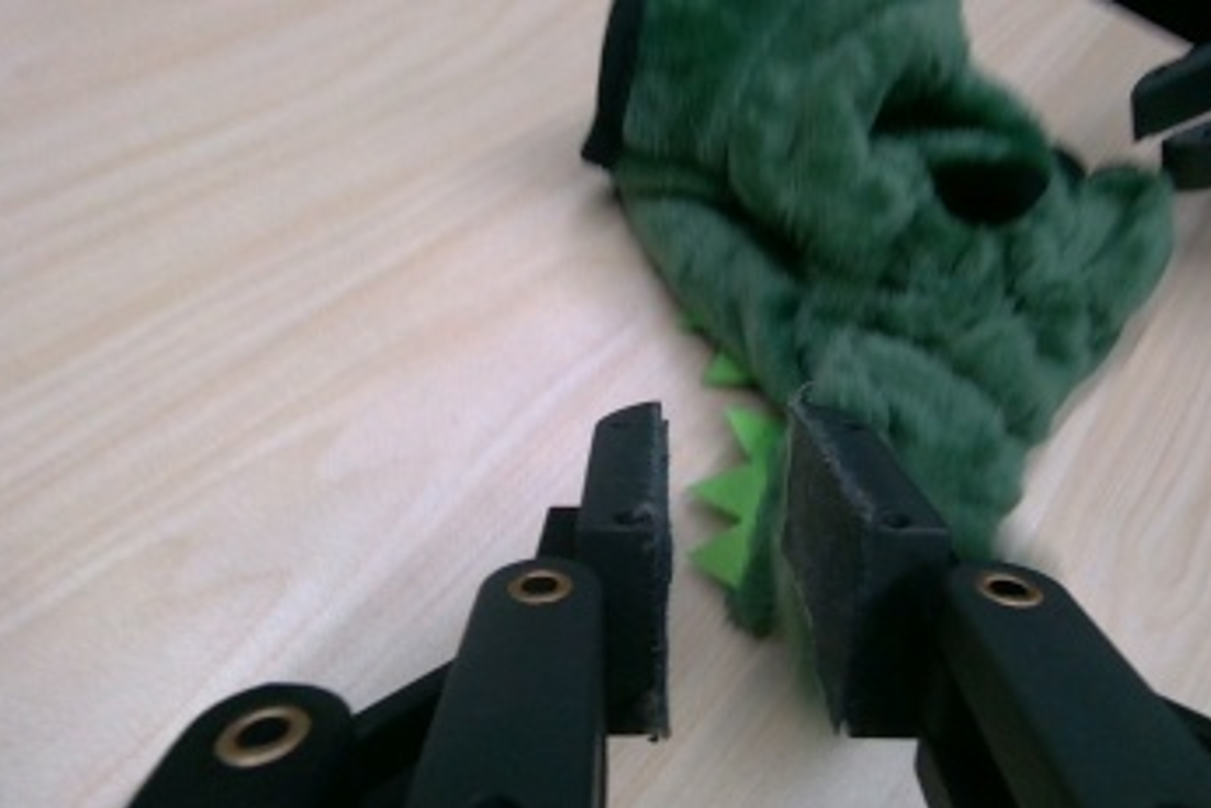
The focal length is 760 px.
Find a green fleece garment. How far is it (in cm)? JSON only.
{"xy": [894, 253], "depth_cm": 19.5}
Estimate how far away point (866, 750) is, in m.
0.17
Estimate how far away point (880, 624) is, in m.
0.07
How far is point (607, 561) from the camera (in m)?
0.08
